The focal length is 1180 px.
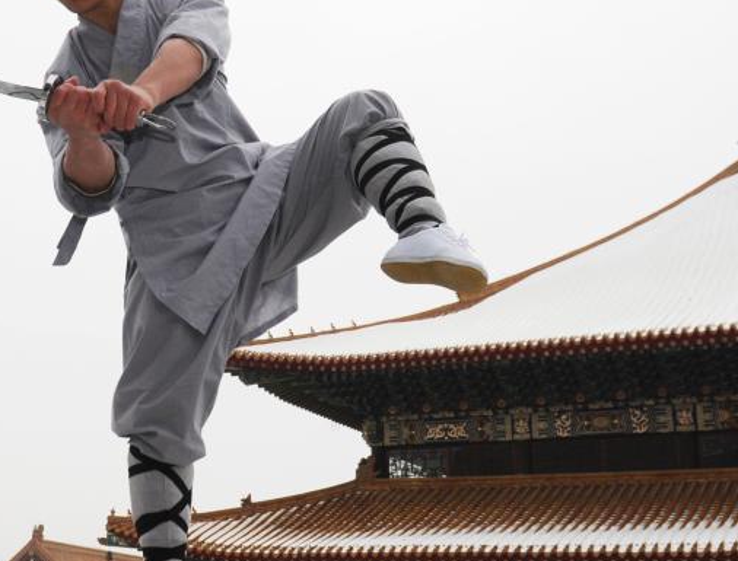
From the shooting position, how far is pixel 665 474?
12360 millimetres

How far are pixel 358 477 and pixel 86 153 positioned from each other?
1198 cm

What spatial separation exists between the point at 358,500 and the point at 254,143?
11289 mm

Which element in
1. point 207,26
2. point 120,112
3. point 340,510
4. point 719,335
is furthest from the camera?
point 340,510

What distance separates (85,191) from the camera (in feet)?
8.10

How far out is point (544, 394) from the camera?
13238 millimetres

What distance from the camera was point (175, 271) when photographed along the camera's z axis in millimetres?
2595

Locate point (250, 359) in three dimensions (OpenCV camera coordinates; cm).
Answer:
(-134, 89, 1352)

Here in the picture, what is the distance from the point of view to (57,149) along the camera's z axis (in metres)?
2.58

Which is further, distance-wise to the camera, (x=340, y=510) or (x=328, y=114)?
(x=340, y=510)

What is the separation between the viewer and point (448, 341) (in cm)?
1318

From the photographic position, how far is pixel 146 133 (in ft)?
8.22

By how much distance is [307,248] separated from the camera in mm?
2689

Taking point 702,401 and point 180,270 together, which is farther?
point 702,401

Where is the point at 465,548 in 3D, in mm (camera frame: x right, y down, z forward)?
(941, 2584, 11534)

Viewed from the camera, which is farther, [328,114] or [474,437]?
[474,437]

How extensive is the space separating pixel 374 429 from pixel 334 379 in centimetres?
117

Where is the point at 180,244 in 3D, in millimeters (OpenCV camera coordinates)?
(-413, -81, 2601)

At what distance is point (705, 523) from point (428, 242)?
32.2 ft

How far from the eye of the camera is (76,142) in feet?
7.75

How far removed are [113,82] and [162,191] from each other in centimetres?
49

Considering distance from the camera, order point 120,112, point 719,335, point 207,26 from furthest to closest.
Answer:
1. point 719,335
2. point 207,26
3. point 120,112

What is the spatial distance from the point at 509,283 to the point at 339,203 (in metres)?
13.8
